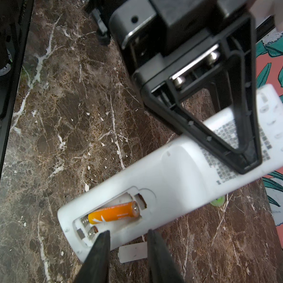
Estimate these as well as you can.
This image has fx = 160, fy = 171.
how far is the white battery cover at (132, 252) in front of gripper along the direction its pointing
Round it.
5 inches
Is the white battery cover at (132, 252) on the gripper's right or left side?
Right
